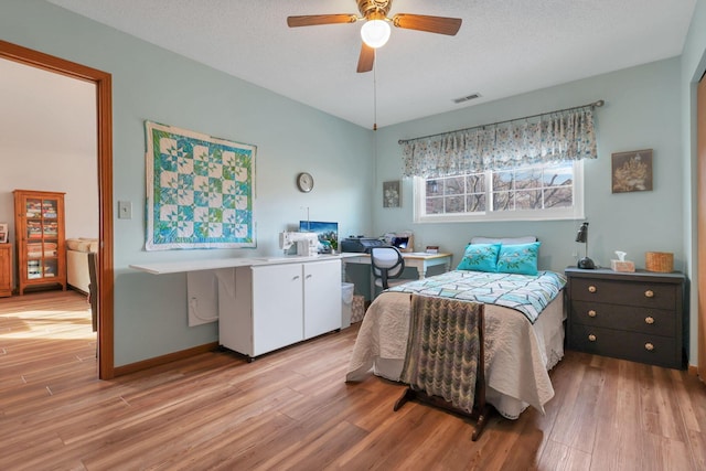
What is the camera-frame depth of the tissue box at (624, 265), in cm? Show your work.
Edge pixels: (611, 265), (635, 267)
True span parallel to the image plane ≈ 20.4 cm
Span in the image = sqrt((635 - 611)^2 + (267 - 265)^2) = 24 px
Focal length ≈ 330 px
Distance from the camera = focal length * true span / span in the image = 330 * 20.4 / 24 = 280.5 cm
